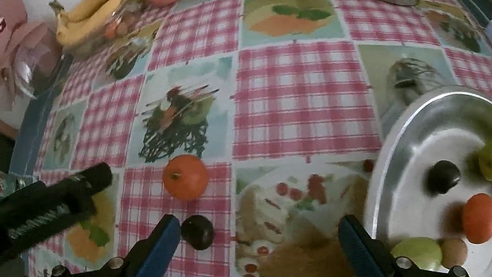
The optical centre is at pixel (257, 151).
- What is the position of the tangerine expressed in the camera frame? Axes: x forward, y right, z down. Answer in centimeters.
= (15.9, -5.4, 1.5)
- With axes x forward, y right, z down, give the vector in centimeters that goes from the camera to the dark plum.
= (15.4, -4.4, 5.5)
